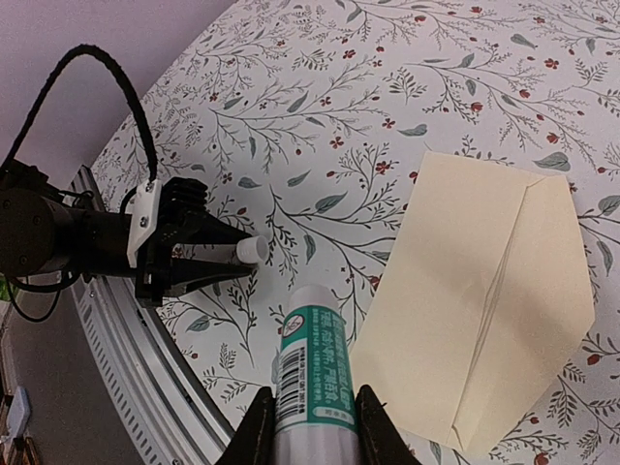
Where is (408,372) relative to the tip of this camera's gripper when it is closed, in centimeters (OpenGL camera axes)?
(6.9, -5.0, -12.4)

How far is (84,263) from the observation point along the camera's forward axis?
23.0 cm

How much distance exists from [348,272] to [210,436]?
0.203m

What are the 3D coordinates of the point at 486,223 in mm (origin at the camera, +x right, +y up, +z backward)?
(136, 6, -231)

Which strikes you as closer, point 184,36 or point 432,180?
point 432,180

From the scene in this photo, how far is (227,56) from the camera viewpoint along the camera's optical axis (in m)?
0.481

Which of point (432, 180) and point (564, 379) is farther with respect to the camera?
point (432, 180)

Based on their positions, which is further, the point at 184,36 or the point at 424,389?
the point at 184,36

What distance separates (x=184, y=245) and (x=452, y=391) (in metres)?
0.305

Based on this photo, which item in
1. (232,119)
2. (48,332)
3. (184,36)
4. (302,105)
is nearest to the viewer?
(302,105)

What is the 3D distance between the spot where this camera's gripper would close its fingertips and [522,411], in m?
0.170

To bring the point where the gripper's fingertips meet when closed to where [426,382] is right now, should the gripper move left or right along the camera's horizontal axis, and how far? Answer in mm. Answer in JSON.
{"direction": "right", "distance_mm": 81}

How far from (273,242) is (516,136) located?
243 millimetres

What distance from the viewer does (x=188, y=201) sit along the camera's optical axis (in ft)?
0.639

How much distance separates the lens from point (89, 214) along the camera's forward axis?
0.778 ft

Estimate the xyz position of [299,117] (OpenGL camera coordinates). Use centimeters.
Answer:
(-1.3, 12.6, -35.4)

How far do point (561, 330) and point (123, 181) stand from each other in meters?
0.587

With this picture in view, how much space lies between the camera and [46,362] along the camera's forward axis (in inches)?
16.69

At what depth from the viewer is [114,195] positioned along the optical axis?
474mm

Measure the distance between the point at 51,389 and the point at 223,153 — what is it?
493mm

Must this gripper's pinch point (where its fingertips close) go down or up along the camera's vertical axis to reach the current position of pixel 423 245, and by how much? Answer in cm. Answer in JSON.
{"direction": "up", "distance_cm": 4.1}

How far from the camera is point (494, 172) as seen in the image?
0.792ft

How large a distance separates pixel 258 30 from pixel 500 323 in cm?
53.3

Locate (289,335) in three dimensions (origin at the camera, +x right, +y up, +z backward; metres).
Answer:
(-0.007, -0.034, -0.104)

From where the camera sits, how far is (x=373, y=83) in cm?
32.9

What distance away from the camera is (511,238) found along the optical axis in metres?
0.219

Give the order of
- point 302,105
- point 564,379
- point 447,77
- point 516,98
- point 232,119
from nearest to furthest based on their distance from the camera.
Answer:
point 564,379
point 516,98
point 447,77
point 302,105
point 232,119
